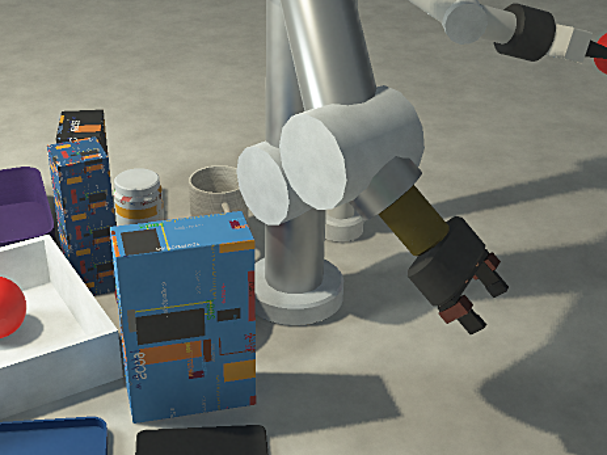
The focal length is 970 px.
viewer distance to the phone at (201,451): 1.088 m
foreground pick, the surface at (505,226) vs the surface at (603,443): The surface at (603,443)
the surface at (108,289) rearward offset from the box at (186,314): 0.290 m
